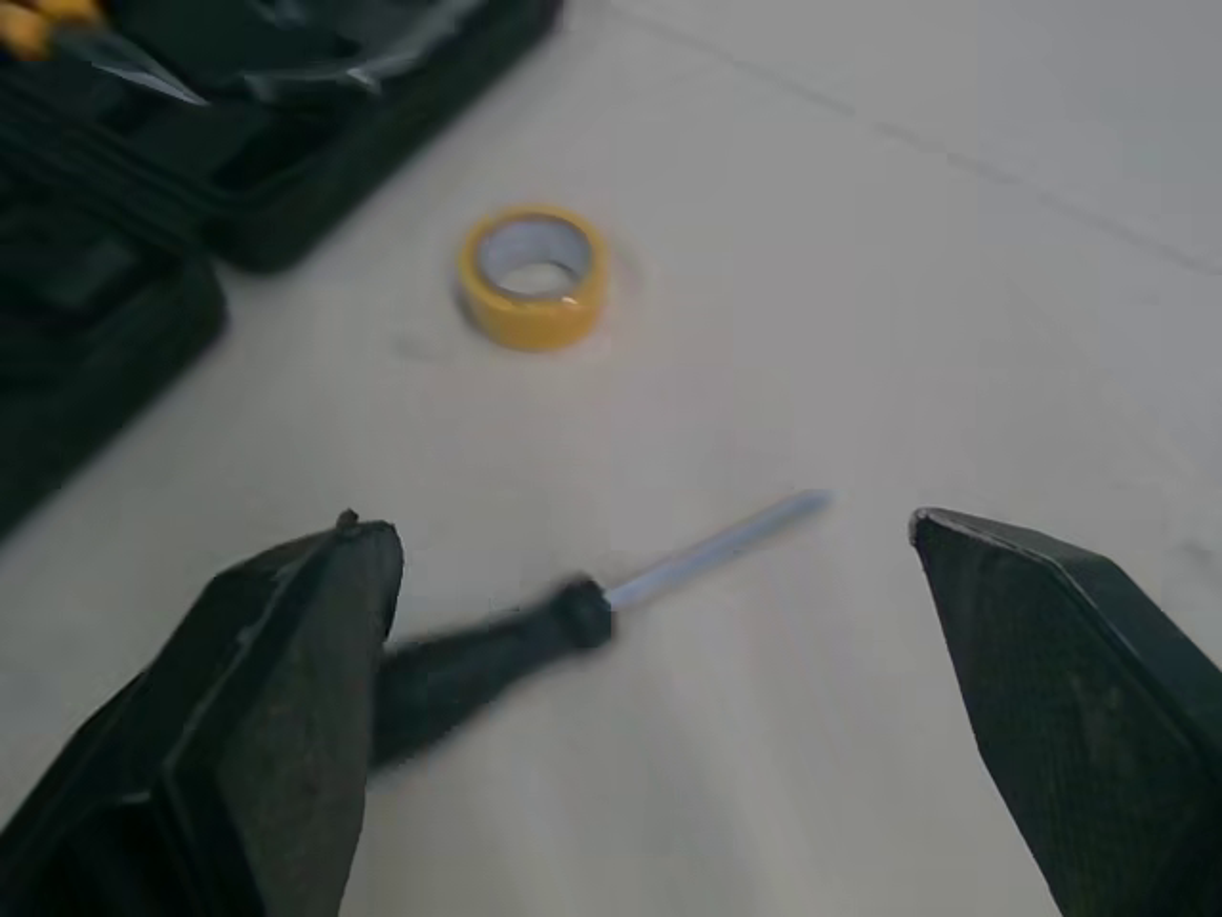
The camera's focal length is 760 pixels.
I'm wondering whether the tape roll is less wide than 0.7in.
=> no
